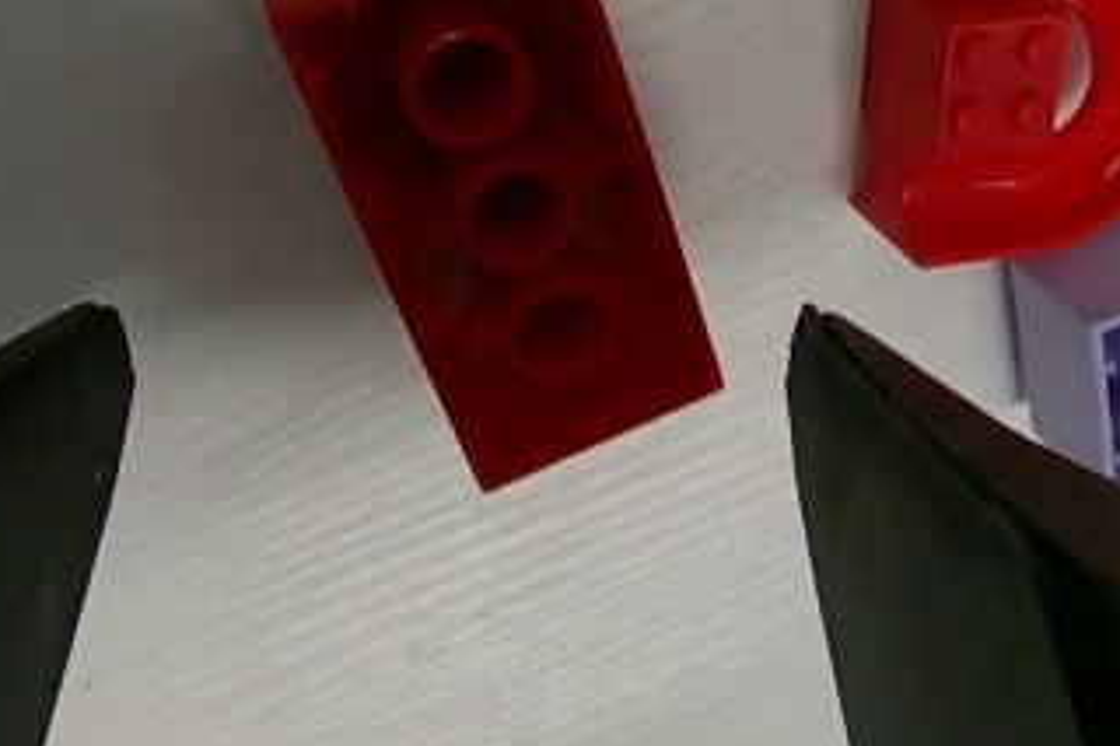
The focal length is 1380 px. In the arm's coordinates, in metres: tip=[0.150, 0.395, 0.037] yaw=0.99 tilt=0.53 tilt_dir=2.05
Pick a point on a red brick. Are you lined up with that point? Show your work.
Red brick: pixel (495, 176)
Spot straight below the gripper: (450, 329)
Gap right in the picture ≈ 0.005 m
Gap up in the picture ≈ 0.018 m
Picture right, in the arm's axes = (cos(yaw), sin(yaw)) = (cos(0.99), sin(0.99)) = (0.549, 0.836)
Picture up, in the arm's axes = (-sin(yaw), cos(yaw)) = (-0.836, 0.549)
Move = gap right × picture right + gap up × picture up = 0.005 × (0.549, 0.836) + 0.018 × (-0.836, 0.549) = (-0.012, 0.014) m
Target = tip + move = (0.150, 0.395) + (-0.012, 0.014) = (0.138, 0.409) m
Length of the move = √((-0.012)² + 0.014²) = 0.018 m
Lined up (within 0.02 m)? 0.018 < 0.02, so yes
